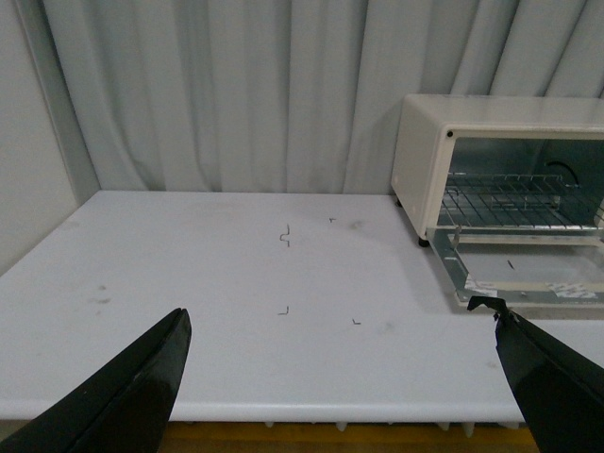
The distance from the surface at (x=167, y=96) to the surface at (x=558, y=348) is 65 centimetres.
Straight-line distance, the surface at (x=276, y=230) to the surface at (x=445, y=335): 31 centimetres.
The surface at (x=336, y=21) has a depth from the camera of 56 centimetres.
In camera coordinates, the surface at (x=167, y=96) has a depth of 61 centimetres.
The distance from the camera to the surface at (x=445, y=335) comes out to 41 centimetres.
In this photo, of the surface at (x=130, y=277) and the surface at (x=558, y=348), the more distant one is the surface at (x=130, y=277).
Comparing the surface at (x=276, y=230) and the surface at (x=421, y=284), the more distant object is the surface at (x=276, y=230).
